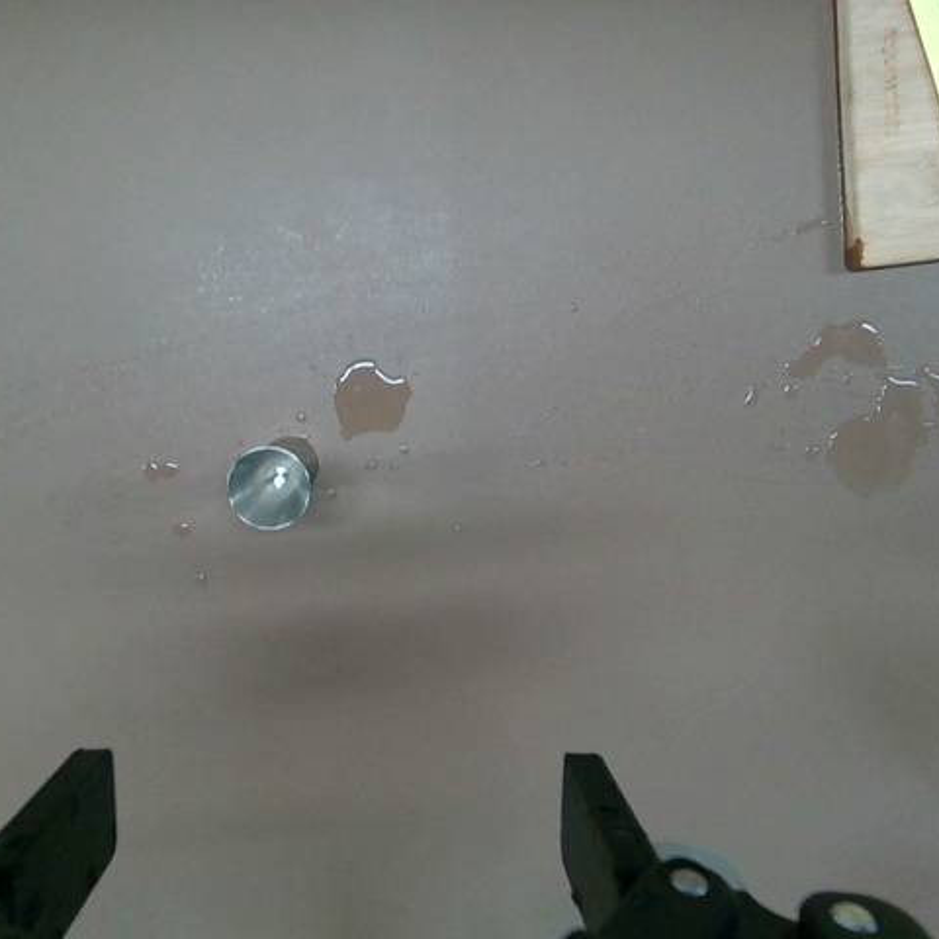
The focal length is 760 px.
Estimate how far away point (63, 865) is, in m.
0.127
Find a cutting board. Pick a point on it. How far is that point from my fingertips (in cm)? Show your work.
Where the fingertips would meet: at (342, 764), depth ≈ 16.4 cm
Cutting board: at (906, 216), depth ≈ 51.6 cm
Forward = object depth − fingertip depth = 51.6 − 16.4 = 35.2 cm
Right of the fingertips ≈ 36.5 cm
Down from the fingertips ≈ -24.2 cm
Straight-line distance = √(forward² + right² + down²) = √(35.2² + 36.5² + (-24.2)²) = 56.2 cm
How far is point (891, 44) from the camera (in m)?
0.500
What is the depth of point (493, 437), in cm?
54.7
